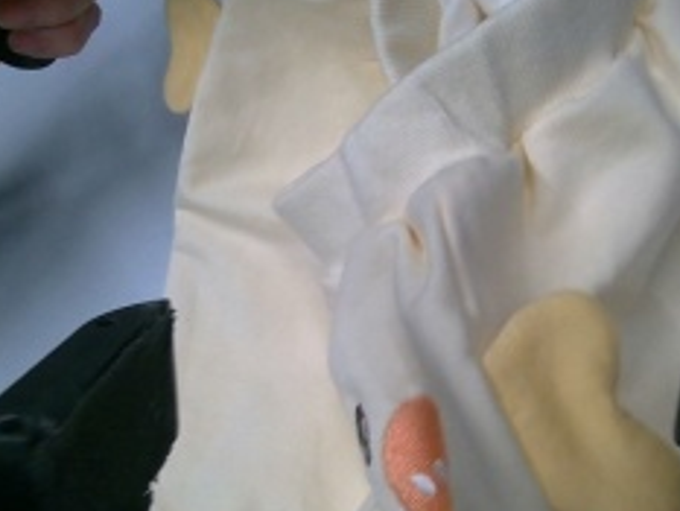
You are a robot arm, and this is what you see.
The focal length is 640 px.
Operator: depth of the surface at 202,404 relative to the surface at 620,194, how much more
In m, please. A rough figure will do. Leave out the unit.
Robot: 0.10
Operator: Work out whether the surface at 182,313 or the surface at 77,235 is the more distant one.
Robot: surface at 77,235
Operator: The surface at 269,135 and the surface at 4,164: which one is nearer to the camera?
Robot: surface at 269,135
Operator: Not the pixel distance, the real one: how far is the surface at 202,404 from the surface at 226,325? In m, please. A rough figure will do. Leave out the unit.
Robot: 0.03
Operator: If I'm looking through this camera, how far away is the surface at 226,325? In m, please. A rough figure will do. Leave out the unit.
Robot: 0.25
